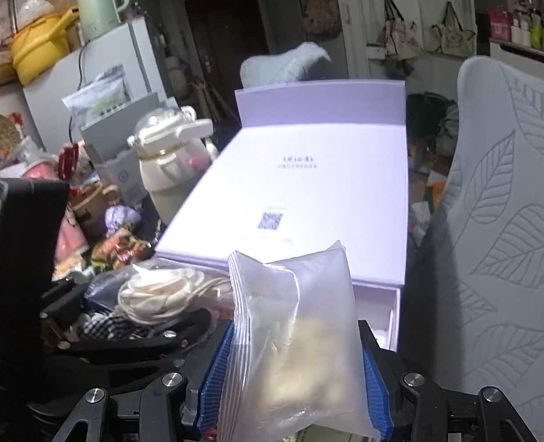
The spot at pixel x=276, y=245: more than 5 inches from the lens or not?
Yes
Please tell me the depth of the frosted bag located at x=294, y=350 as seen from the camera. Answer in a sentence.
That's 3.7 inches.
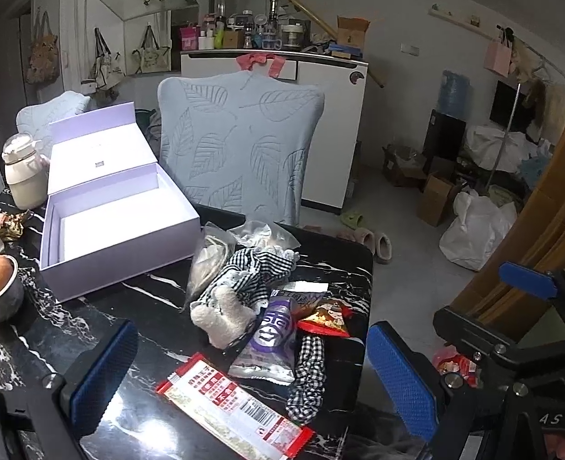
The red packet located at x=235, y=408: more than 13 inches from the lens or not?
No
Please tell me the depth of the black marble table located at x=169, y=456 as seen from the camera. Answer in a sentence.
That's 6.4 inches.
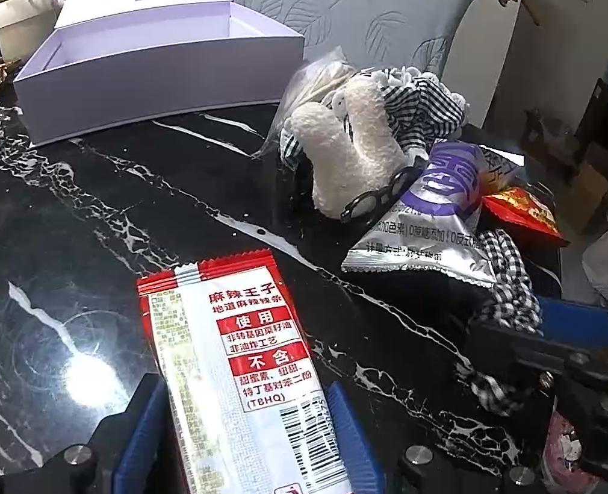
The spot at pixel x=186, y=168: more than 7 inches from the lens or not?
Yes
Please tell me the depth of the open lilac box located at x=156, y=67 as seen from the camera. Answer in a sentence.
That's 8.9 inches.
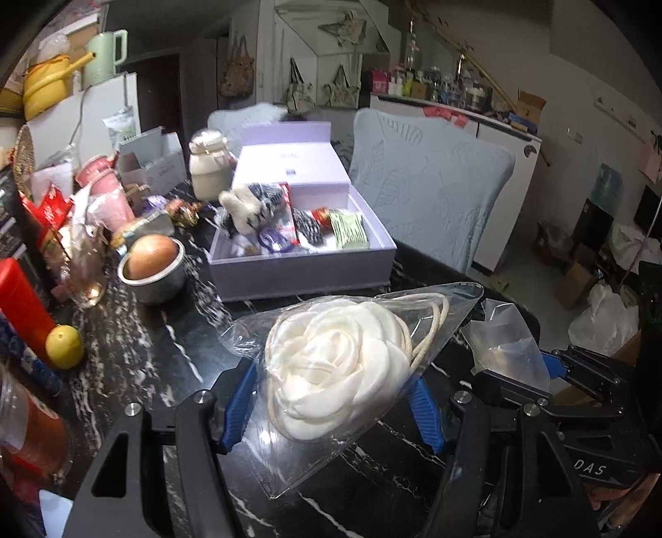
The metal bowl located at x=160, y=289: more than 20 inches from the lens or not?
No
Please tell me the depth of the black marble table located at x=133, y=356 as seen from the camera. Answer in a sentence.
That's 8.6 inches.
